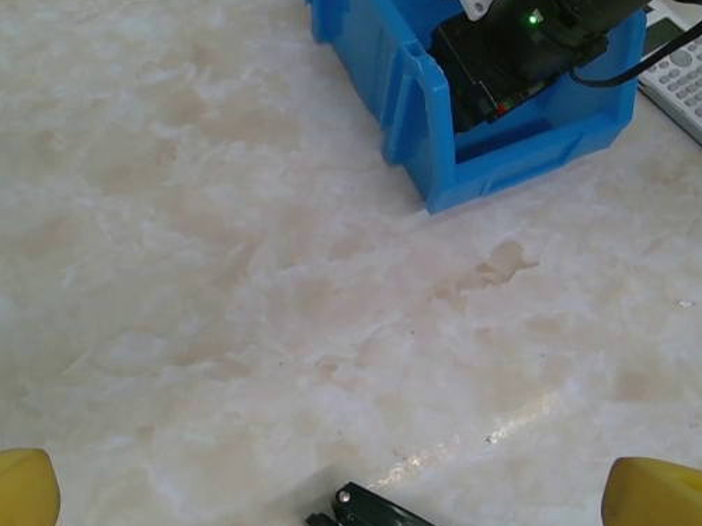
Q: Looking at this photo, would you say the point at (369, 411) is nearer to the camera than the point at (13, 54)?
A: yes
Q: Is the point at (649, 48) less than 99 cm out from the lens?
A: yes
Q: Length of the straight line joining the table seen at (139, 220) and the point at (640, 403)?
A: 36.7 cm
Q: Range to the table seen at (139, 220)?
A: 39.8 cm
